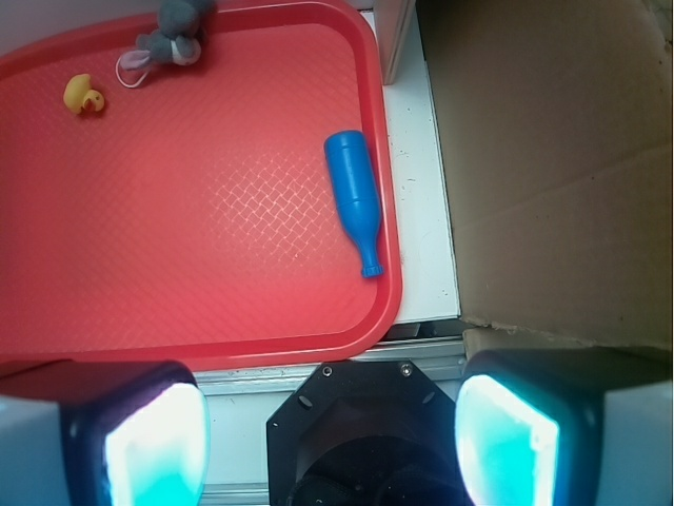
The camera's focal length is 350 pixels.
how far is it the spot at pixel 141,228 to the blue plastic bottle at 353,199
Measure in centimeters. 17.9 centimeters
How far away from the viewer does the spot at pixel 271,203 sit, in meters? 0.289 meters
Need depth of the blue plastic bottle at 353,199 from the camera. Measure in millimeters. 263 millimeters
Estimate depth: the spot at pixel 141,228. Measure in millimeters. 290 millimeters
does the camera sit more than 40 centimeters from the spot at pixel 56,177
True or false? False
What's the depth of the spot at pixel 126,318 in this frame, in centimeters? 28.6 centimeters
